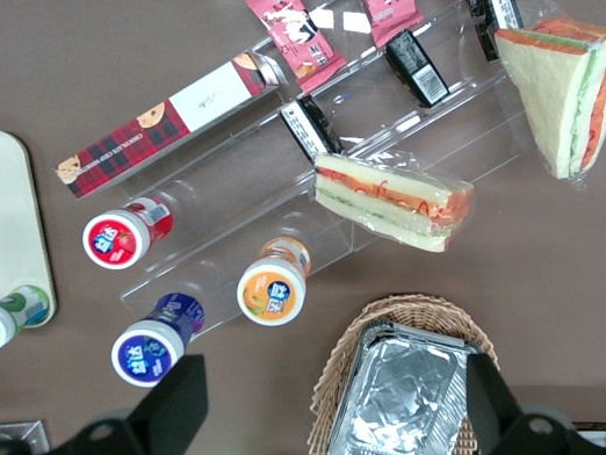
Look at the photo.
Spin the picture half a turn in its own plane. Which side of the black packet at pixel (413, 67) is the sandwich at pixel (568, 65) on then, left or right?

left

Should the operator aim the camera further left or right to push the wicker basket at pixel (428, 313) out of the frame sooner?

left

